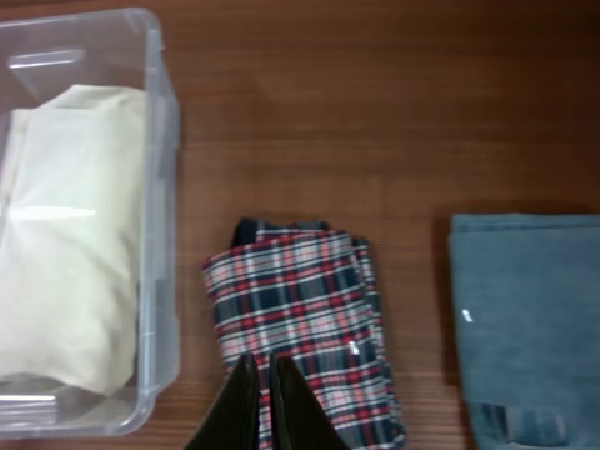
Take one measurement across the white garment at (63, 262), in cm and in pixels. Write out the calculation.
Physical size ≈ 31.6 cm
Endpoints: (51, 376), (82, 85)
Apparent size = √((82 − 51)² + (376 − 85)²) = 293 px
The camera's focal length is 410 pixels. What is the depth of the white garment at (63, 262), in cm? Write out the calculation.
Depth = focal length × physical size / apparent size = 410 × 31.6 / 293 = 44.2 cm
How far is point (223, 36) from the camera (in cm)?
54.3
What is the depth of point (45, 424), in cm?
30.9
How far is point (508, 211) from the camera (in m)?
0.455
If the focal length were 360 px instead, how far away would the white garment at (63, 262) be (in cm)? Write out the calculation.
Depth = focal length × physical size / apparent size = 360 × 31.6 / 293 = 38.8 cm
